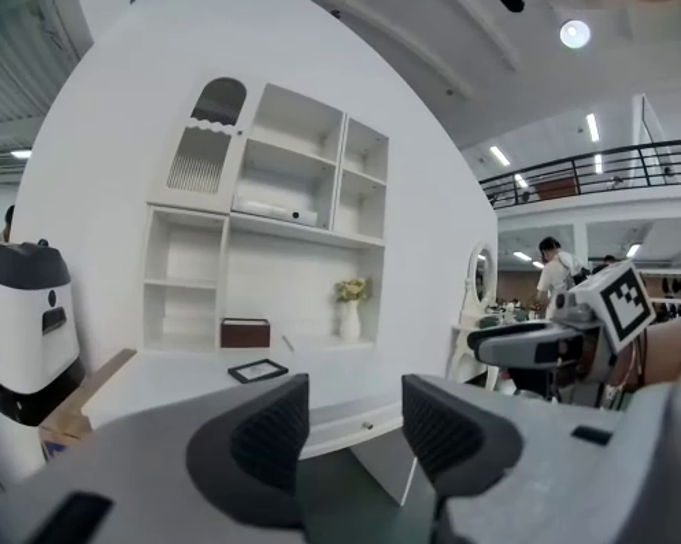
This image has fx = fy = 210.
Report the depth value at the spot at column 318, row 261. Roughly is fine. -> 110 cm
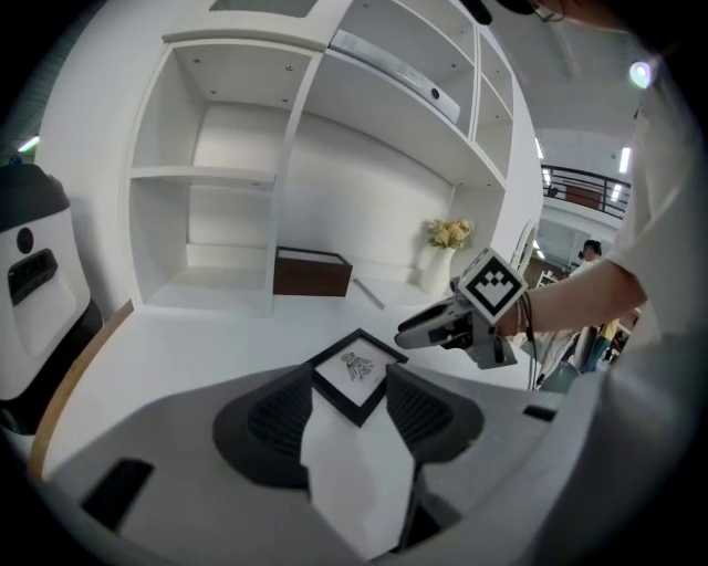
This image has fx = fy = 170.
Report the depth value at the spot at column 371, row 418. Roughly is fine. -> 18 cm
